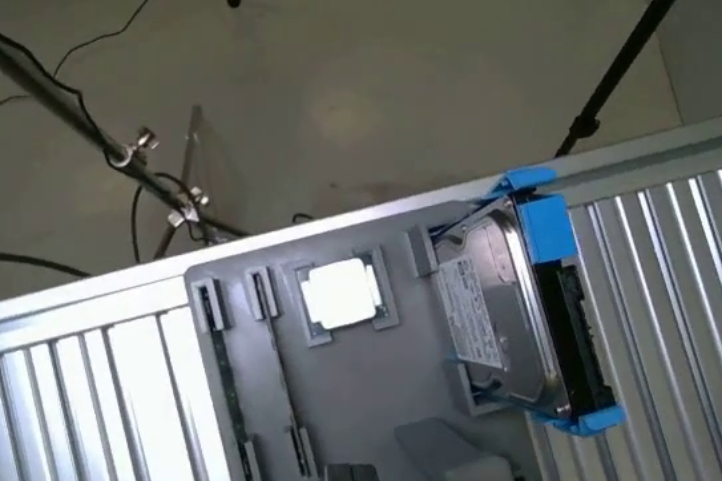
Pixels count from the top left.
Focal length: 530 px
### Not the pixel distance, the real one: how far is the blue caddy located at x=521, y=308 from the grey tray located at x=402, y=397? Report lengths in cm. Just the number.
15.1

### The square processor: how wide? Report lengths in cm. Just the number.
5.0

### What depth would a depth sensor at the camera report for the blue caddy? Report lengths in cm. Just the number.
22.8

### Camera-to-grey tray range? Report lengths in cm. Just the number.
36.0

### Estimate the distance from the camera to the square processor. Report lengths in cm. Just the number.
35.2

